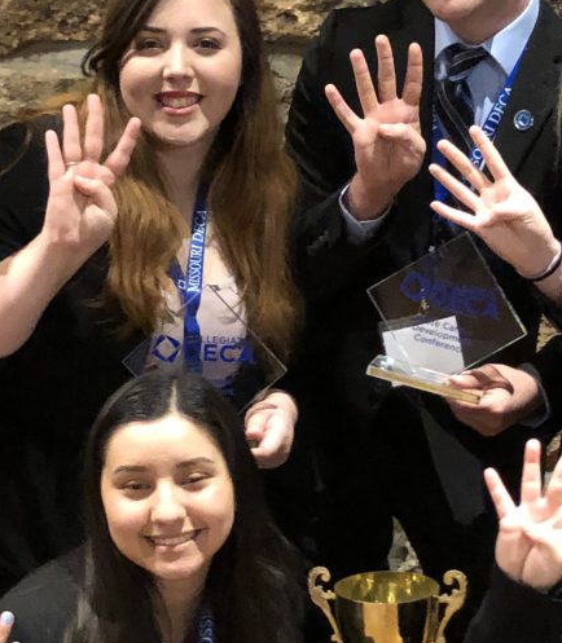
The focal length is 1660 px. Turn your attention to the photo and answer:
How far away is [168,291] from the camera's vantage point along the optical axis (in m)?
2.41

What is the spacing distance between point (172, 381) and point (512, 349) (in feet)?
1.99

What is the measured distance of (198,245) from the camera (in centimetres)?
246

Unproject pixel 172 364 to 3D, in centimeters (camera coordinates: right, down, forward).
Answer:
(-15, 6, 238)

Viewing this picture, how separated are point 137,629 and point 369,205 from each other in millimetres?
706

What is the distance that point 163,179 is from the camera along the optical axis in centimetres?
249

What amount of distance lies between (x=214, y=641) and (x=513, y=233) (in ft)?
2.23

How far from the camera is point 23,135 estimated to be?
2497mm

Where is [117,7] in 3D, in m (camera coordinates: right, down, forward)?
(-0.25, -0.47, 2.49)

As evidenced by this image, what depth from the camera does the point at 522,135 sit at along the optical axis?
2405mm

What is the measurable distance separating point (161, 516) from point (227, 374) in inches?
15.4

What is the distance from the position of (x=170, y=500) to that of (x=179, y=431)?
0.30ft

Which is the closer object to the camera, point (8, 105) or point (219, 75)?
point (219, 75)

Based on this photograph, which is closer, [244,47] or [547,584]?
[547,584]

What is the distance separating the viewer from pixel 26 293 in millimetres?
2290

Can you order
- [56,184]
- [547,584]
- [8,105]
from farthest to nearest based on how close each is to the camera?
[8,105]
[56,184]
[547,584]

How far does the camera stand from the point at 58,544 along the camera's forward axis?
8.08ft

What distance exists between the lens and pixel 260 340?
2.40 m

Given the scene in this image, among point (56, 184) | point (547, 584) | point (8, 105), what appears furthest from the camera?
point (8, 105)

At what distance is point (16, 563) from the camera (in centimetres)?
244

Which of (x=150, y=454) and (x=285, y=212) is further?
(x=285, y=212)

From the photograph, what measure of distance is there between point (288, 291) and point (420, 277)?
0.75 ft

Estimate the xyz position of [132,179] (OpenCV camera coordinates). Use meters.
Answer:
(-0.22, -0.21, 2.44)
